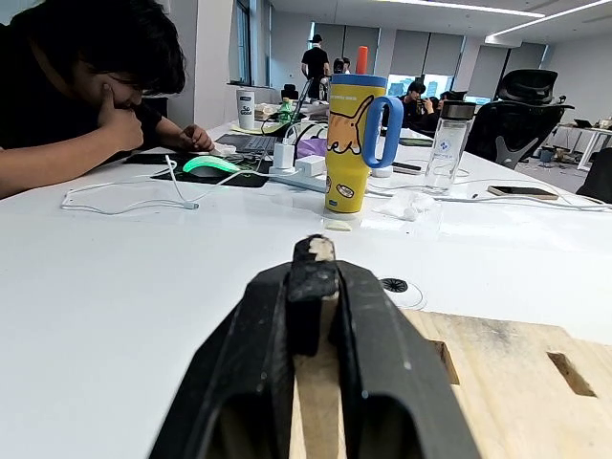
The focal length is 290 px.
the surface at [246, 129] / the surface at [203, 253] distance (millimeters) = 822
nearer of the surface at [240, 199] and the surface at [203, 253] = surface at [203, 253]
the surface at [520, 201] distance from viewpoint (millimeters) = 530
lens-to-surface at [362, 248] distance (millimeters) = 339
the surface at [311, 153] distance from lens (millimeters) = 612
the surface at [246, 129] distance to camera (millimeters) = 1002
